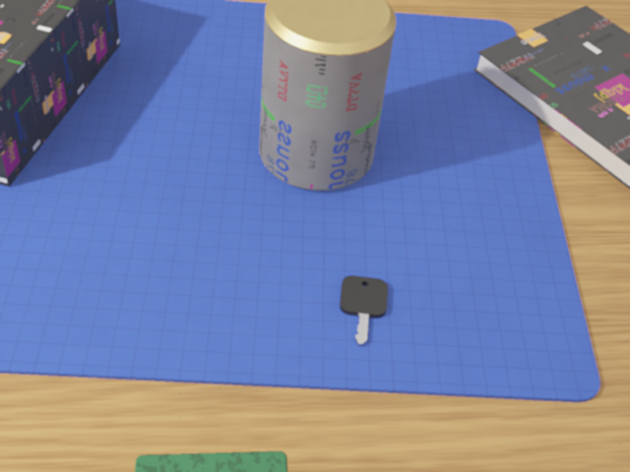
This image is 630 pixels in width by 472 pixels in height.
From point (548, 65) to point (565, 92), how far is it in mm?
31

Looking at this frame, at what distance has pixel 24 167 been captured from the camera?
0.553m

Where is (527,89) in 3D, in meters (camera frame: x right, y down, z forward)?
(0.147, -0.101, 0.624)

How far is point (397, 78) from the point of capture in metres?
0.645

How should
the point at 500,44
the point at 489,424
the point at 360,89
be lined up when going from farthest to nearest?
the point at 500,44 → the point at 360,89 → the point at 489,424

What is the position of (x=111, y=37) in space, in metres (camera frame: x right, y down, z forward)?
(-0.141, -0.138, 0.627)

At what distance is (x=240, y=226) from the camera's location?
0.535 metres

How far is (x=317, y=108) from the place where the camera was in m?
0.508

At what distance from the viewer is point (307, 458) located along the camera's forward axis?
1.437ft

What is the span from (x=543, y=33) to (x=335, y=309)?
0.301m

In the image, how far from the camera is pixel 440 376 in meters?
0.473

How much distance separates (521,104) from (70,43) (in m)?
0.308

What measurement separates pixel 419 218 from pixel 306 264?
3.17 inches

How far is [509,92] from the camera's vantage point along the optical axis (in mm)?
640

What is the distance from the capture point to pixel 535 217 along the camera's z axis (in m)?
0.559

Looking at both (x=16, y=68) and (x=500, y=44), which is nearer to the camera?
(x=16, y=68)

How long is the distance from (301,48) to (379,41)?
0.141ft

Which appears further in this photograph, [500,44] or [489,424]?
[500,44]

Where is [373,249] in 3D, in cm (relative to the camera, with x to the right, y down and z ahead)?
(3.5, 0.8, 53.1)

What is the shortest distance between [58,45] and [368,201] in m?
0.214

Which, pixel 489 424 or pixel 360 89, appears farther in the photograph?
pixel 360 89

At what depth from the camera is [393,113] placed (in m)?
0.617

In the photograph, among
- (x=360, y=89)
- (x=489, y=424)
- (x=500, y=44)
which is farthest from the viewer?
(x=500, y=44)
